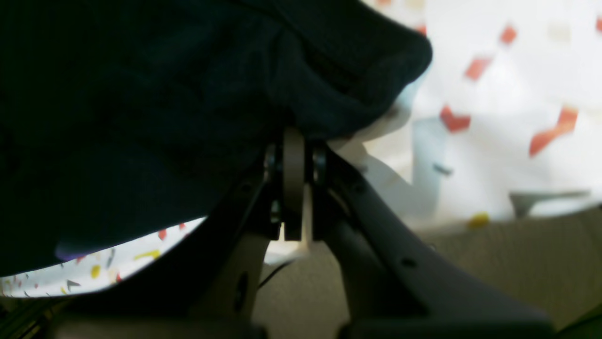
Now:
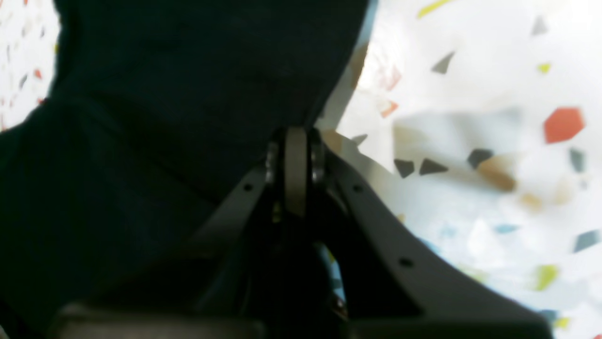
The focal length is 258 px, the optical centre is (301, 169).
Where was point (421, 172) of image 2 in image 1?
moved
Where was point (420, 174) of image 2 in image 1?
moved
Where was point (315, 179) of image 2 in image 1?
on the gripper
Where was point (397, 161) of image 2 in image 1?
moved
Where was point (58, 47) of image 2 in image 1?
out of view
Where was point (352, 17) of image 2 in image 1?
out of view
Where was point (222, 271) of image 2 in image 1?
on the gripper
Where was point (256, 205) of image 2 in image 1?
on the gripper
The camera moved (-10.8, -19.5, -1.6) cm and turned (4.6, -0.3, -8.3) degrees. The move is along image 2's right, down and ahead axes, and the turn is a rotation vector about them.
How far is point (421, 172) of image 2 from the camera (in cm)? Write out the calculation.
In image 1: it moved, so can't triangulate
Depth ≈ 10.8 cm
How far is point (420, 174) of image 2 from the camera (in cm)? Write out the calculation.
In image 1: it moved, so can't triangulate
Depth ≈ 10.9 cm
